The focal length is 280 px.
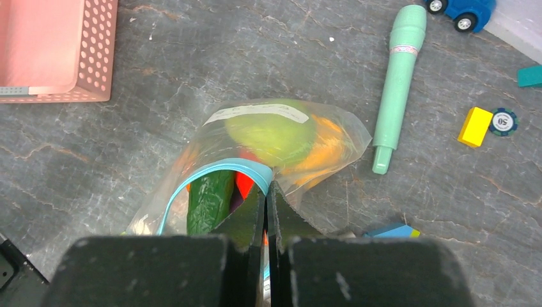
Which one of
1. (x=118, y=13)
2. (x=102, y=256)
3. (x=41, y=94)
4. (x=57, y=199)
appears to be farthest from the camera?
(x=118, y=13)

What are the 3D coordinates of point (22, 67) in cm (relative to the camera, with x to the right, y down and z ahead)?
(-40.7, -14.3, 45.1)

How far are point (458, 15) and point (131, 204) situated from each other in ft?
1.810

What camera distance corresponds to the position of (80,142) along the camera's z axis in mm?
430

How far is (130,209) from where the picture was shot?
410mm

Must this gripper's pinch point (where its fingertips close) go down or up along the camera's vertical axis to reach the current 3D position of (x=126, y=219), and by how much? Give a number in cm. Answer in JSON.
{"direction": "down", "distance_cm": 7.9}

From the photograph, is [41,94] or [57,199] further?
[57,199]

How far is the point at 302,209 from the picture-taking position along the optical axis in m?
0.391

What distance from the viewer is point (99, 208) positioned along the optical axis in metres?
0.414

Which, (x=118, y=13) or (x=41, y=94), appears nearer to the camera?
(x=41, y=94)

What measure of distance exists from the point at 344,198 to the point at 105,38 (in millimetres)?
431

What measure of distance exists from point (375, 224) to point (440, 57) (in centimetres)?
26.1

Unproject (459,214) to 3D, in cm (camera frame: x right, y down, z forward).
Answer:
(25.9, 8.2, 37.5)

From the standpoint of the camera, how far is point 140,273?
3.1cm

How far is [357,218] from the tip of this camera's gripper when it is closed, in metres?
0.275

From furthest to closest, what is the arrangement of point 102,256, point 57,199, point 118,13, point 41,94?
point 118,13, point 57,199, point 41,94, point 102,256

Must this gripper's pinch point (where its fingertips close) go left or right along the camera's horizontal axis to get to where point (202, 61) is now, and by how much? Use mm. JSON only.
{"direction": "left", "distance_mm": 104}

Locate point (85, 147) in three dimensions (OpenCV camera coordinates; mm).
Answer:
(-287, -11, 428)

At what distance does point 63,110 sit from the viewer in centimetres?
43.9

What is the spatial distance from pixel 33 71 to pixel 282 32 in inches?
16.19

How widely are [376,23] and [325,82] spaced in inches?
4.75

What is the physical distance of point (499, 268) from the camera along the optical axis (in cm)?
36.2

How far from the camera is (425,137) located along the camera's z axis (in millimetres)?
391

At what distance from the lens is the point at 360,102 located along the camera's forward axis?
40.4 centimetres

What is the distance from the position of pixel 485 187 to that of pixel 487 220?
0.144 feet

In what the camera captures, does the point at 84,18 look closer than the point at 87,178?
Yes

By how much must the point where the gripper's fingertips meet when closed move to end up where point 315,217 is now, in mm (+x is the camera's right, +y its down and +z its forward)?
(66, 72, 239)
